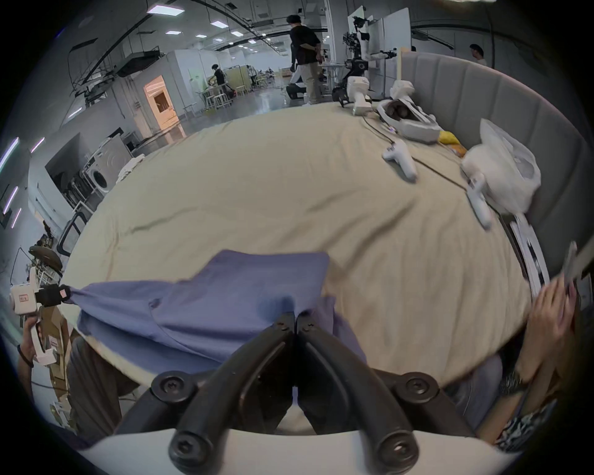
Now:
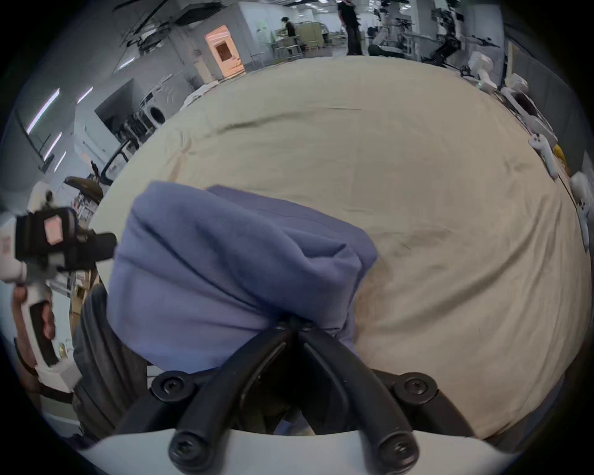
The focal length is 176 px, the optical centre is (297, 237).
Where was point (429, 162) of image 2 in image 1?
[214, 243]
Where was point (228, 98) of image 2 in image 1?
[142, 187]
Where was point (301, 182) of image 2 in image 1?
[159, 270]
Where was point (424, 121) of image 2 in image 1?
[232, 204]
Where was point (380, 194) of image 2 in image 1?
[184, 271]
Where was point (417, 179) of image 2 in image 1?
[202, 258]
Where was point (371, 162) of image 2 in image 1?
[185, 253]
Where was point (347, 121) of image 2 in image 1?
[187, 221]
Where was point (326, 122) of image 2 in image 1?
[177, 224]
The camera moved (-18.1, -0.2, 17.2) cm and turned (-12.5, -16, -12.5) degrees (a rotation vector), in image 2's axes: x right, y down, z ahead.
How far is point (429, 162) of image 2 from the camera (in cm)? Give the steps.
Match in image 1: (214, 243)
Lens distortion: too large to triangulate
Depth by eye ≈ 13.0 cm
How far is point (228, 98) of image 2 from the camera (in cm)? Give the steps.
Match in image 1: (142, 187)
Lens distortion: too large to triangulate
Depth by eye ≈ 39.9 cm
